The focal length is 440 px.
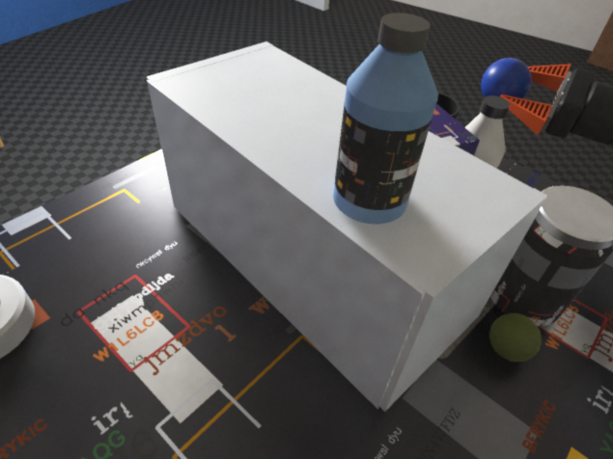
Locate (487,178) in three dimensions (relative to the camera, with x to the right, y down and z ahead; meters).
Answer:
(0.165, -0.046, 0.402)

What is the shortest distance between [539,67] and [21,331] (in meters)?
0.742

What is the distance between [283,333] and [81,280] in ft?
0.819

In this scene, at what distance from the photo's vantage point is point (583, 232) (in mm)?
418

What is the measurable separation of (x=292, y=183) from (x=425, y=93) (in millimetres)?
140

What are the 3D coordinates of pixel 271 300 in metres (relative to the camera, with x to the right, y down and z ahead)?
(-0.040, 0.082, 0.515)

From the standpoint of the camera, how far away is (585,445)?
42.3 centimetres

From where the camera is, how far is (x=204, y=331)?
0.491 metres

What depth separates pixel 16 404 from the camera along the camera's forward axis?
0.426m

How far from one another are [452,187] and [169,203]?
0.404 metres

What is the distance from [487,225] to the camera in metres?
0.358

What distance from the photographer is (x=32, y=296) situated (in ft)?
1.681

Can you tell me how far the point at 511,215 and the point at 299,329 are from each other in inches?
9.83

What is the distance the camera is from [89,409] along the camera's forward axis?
0.426m

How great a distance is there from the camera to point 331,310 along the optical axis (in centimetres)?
41.5

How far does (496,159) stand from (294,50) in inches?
87.11

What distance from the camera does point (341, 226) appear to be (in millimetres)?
349

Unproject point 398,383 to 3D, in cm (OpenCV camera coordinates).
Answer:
(8.3, 13.8, 39.8)
